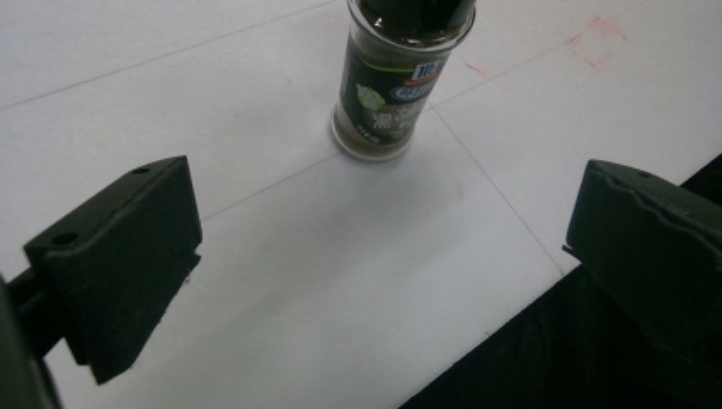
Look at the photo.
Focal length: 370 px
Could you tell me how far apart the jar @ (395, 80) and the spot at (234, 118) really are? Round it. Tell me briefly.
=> The estimated distance from the spot at (234, 118) to the jar @ (395, 80) is 0.09 metres.
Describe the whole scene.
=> A small seasoning bottle with a dark cap stands on a white surface marked with thin lines and a few faint reddish marks. Two dark gripper fingers reach in from the left and right sides. A black area fills the lower right corner.
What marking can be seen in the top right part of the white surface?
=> There are faint reddish-orange marks that look like a rough sketched outline.
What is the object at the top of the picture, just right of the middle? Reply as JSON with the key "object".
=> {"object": "seasoning bottle"}
